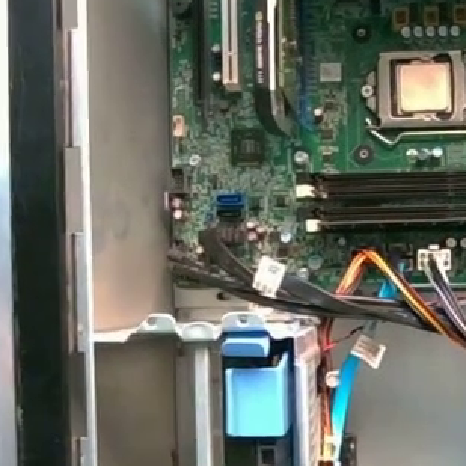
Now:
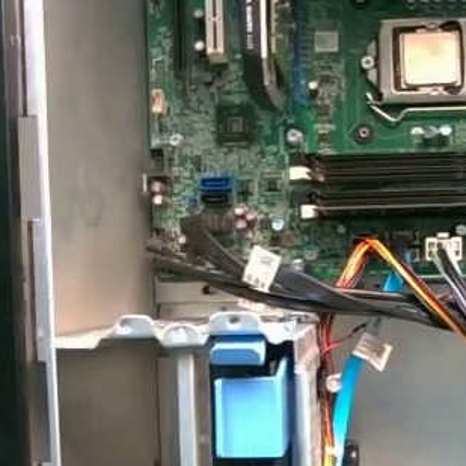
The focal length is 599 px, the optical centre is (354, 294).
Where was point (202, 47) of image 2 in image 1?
[219, 78]
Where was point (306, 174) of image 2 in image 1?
[311, 191]
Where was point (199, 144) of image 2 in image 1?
[216, 164]
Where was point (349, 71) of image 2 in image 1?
[350, 99]
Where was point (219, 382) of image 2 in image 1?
[229, 371]
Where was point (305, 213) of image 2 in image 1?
[310, 227]
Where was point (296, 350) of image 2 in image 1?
[296, 346]
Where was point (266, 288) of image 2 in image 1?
[273, 294]
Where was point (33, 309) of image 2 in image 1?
[75, 308]
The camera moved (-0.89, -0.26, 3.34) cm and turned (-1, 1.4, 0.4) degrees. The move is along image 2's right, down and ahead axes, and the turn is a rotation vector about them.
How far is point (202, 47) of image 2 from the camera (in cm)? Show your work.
In image 1: (219, 78)
Lens distortion: small
Corrected for the turn = (219, 78) rotated by (1, -1.4, -0.4) degrees = (201, 66)
Parallax in y = 66 - 47 = 19 px
Pixels from centre = 66 - 294 = -228 px
Depth = (focal length × move down - pixels from centre × move ahead) / parallax = (599 × (-0.26) - (-228) × 3.34) / 19 = (-155.74 - (-761.52)) / 19 = 605.78 / 19 = 31.9 cm
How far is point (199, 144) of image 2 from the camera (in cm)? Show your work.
In image 1: (216, 164)
Lens distortion: small
Corrected for the turn = (216, 164) rotated by (1, -1.4, -0.4) degrees = (199, 153)
Parallax in y = 153 - 144 = 9 px, too small to triangulate
Depth by eye ≈ 33.2 cm
